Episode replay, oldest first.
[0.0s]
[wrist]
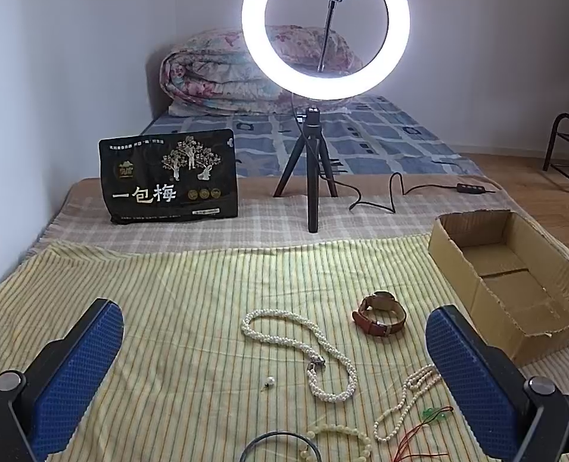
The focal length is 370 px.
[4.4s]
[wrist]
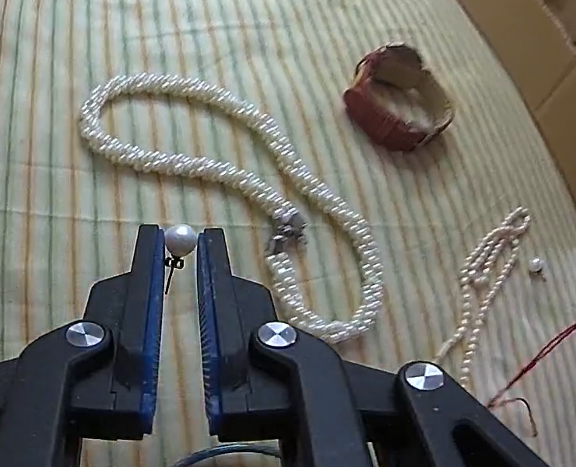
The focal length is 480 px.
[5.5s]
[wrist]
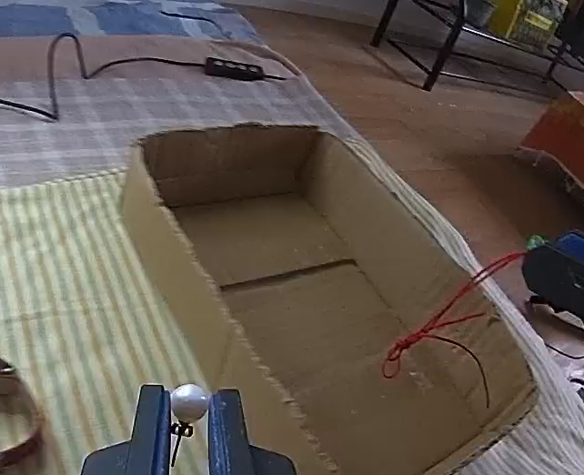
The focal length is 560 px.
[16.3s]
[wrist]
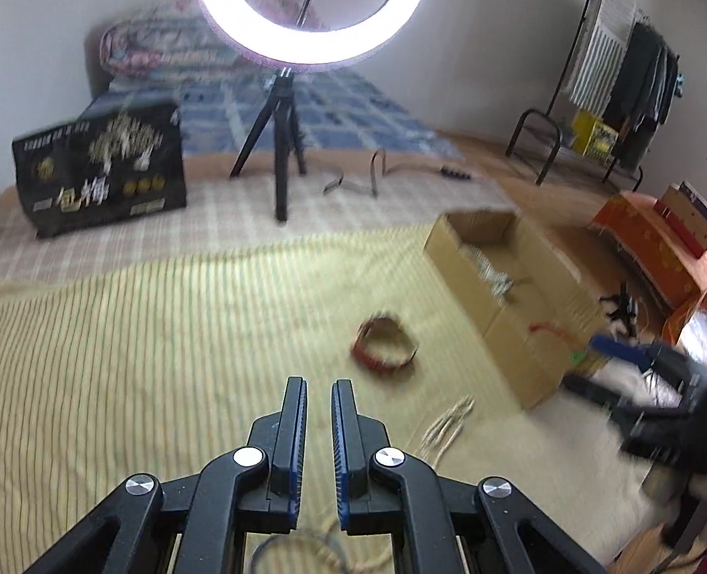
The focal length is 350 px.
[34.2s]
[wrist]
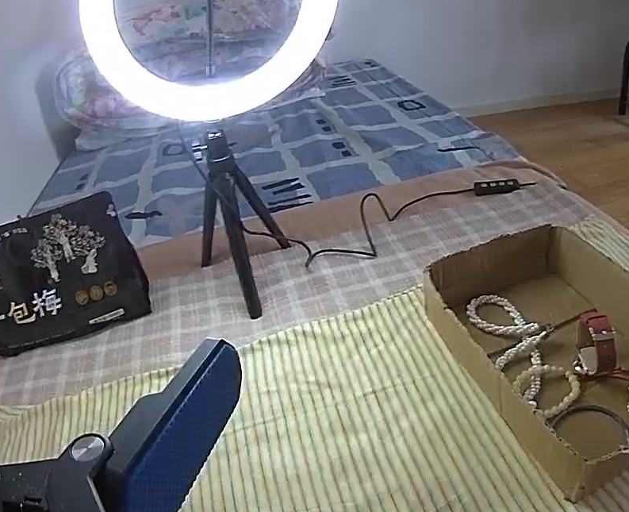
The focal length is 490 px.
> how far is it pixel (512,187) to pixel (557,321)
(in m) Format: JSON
{"answer_m": 0.302}
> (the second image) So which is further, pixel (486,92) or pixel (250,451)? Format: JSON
{"answer": "pixel (486,92)"}
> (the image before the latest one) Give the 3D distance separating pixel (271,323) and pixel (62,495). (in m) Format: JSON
{"answer_m": 0.257}
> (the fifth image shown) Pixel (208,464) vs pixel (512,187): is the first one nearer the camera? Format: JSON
{"answer": true}
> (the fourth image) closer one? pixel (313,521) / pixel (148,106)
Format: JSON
{"answer": "pixel (313,521)"}
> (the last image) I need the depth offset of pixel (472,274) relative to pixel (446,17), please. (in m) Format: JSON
{"answer_m": -1.163}
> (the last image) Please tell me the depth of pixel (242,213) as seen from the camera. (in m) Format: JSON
{"answer_m": 0.777}
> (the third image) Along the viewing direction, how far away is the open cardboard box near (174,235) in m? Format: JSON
{"answer_m": 0.290}
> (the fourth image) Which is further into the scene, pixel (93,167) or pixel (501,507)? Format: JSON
{"answer": "pixel (93,167)"}
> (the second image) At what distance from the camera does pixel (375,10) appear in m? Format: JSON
{"answer_m": 0.293}
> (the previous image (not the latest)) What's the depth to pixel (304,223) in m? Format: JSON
{"answer_m": 0.457}
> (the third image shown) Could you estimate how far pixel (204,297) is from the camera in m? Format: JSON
{"answer_m": 0.276}
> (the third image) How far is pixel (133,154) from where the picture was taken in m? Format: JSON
{"answer_m": 0.325}
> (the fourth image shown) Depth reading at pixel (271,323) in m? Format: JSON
{"answer_m": 0.334}
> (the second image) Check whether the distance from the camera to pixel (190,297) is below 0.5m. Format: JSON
{"answer": true}
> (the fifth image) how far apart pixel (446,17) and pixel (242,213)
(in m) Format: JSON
{"answer_m": 1.337}
